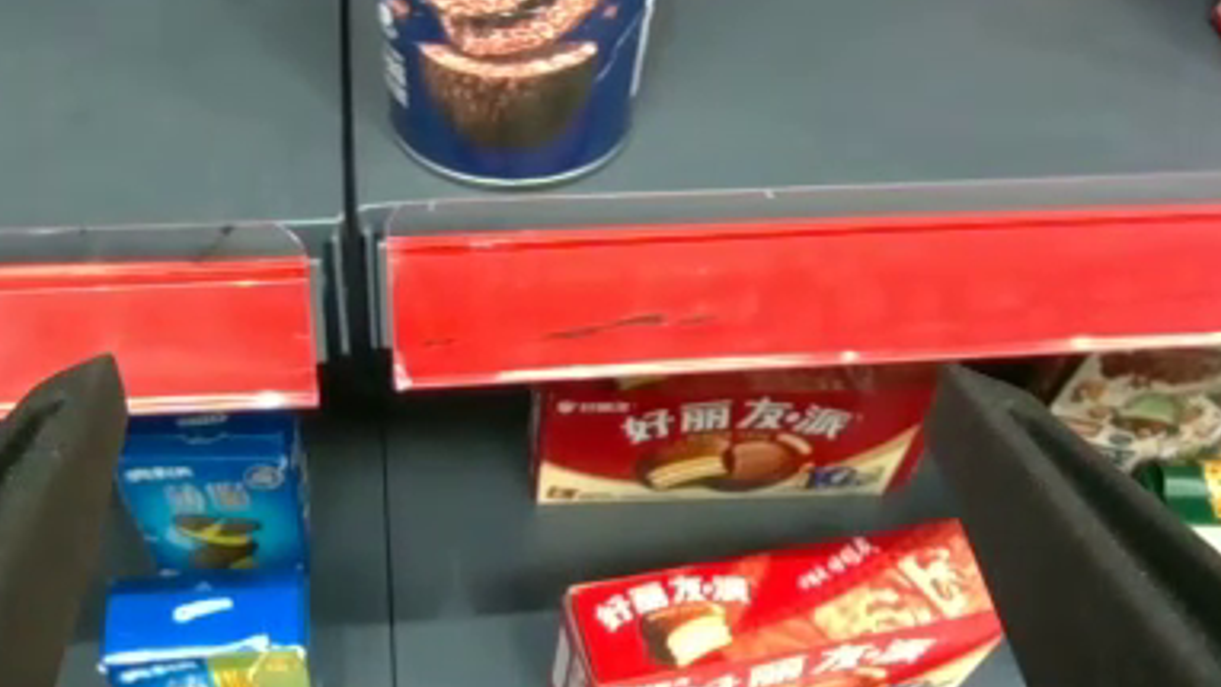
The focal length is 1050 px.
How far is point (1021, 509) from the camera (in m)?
0.11
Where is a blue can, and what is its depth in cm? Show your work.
Pixel: (513, 14)
Opposite edges: (381, 19), (647, 19)
Apparent span = 647 - 381 = 266 px
Real span ≈ 6.2 cm
Distance = focal length * real span / apparent span = 1050 * 6.2 / 266 = 24.5 cm
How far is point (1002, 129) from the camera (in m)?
0.28
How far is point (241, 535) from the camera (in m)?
0.60
